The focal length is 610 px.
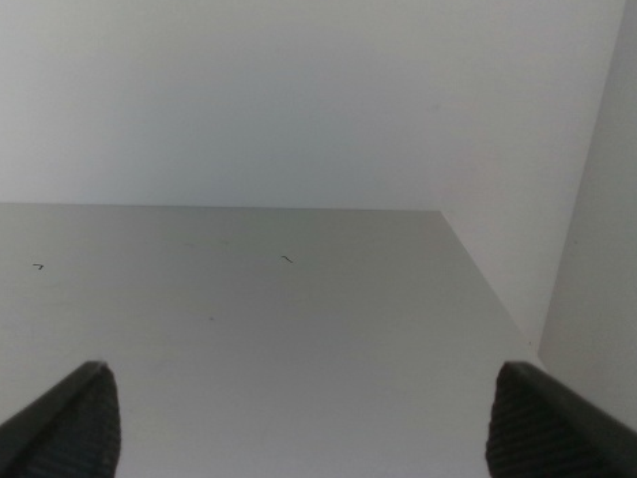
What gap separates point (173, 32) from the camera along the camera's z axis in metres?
0.58

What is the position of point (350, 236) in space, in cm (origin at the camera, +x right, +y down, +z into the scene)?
(3.1, -0.3, 61.2)

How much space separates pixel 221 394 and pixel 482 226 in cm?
41.5

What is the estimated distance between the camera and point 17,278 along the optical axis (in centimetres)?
49.4

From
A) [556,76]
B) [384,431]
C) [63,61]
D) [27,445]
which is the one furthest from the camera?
[556,76]

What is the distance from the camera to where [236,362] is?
41.6 cm

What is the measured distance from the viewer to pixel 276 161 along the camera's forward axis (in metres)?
0.65

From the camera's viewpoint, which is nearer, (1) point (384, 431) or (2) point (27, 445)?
(2) point (27, 445)

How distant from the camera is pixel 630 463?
8.3 centimetres

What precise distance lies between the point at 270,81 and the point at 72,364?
13.28 inches

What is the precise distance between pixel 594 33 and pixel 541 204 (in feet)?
0.59

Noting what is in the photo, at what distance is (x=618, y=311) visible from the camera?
2.010ft

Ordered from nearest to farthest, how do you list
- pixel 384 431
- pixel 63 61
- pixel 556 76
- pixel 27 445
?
pixel 27 445 → pixel 384 431 → pixel 63 61 → pixel 556 76

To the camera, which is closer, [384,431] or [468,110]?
[384,431]

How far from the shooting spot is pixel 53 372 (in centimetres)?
39.2

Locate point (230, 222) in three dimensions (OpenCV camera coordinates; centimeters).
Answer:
(-8.9, -1.7, 62.3)

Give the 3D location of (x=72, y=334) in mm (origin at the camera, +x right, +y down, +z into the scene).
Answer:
(-175, 68, 431)

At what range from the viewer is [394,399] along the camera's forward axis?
396mm

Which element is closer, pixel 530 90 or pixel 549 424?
pixel 549 424

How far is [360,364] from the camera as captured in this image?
42.7 cm

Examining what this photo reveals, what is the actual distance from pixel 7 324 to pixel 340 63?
15.03 inches

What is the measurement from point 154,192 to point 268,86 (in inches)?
6.60

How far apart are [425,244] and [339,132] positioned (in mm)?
145
